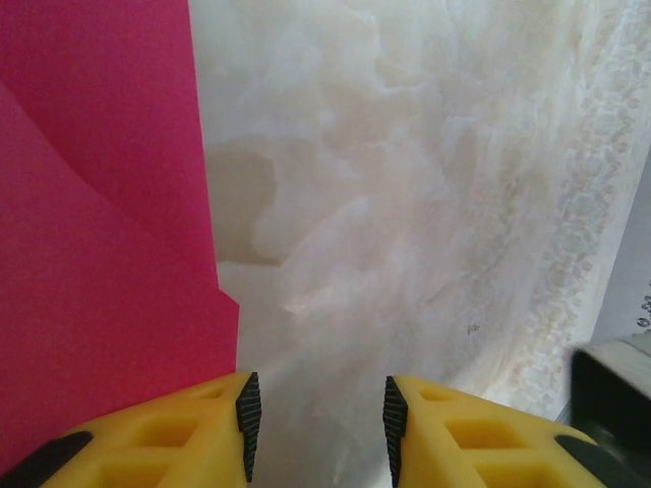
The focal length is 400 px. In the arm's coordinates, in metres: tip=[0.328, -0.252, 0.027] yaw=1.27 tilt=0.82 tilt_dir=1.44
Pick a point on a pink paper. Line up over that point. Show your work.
Pink paper: at (118, 319)
Where the gripper would land: (281, 367)
Offset right in the image ≈ -0.038 m
Offset up in the image ≈ 0.031 m
Image right, in the arm's axes = (cos(yaw), sin(yaw)) = (cos(1.27), sin(1.27)) = (0.296, 0.955)
Image up, in the arm's axes = (-sin(yaw), cos(yaw)) = (-0.955, 0.296)
Move = offset right × image right + offset up × image up = -0.038 × (0.296, 0.955) + 0.031 × (-0.955, 0.296) = (-0.041, -0.027) m
Goal = tip + move = (0.328, -0.252) + (-0.041, -0.027) = (0.287, -0.279) m
Length of the move = √((-0.041)² + (-0.027)²) = 0.049 m
Lined up before the move (within 0.02 m)? 0.049 ≥ 0.02, so no
